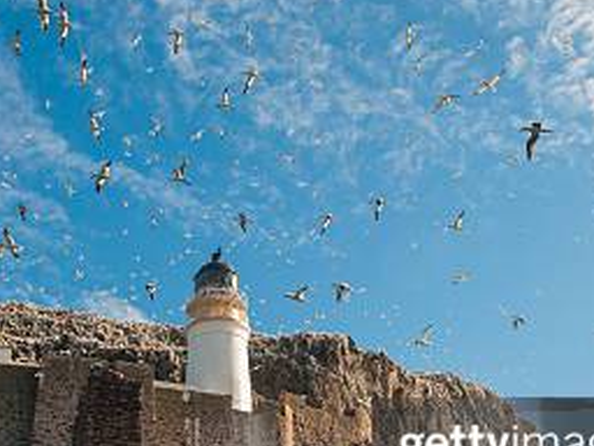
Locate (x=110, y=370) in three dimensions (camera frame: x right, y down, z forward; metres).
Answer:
(-3.90, 3.08, 27.10)

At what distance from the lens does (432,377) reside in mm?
42571

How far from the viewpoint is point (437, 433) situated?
132 ft

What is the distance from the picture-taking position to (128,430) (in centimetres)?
2623

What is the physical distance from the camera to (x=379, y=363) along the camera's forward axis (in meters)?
38.1

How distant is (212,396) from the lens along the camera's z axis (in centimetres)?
2913

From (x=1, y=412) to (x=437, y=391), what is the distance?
18.1 m

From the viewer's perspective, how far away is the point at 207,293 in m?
31.7

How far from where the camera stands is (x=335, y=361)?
119 ft

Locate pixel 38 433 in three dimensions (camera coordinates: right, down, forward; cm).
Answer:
(-537, 436, 2682)

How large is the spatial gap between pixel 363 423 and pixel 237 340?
14.3 feet

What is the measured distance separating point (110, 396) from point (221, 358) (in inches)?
189

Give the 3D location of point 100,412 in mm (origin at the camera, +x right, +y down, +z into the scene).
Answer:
(-3984, 3842, 26320)

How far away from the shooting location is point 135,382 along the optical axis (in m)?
26.9

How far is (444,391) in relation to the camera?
42026 mm
